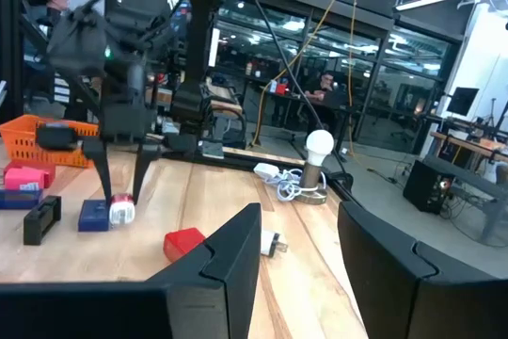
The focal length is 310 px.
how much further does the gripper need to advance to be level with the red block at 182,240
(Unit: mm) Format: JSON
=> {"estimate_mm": 233}
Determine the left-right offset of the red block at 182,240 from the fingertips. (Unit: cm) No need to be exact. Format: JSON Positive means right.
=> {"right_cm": -13}
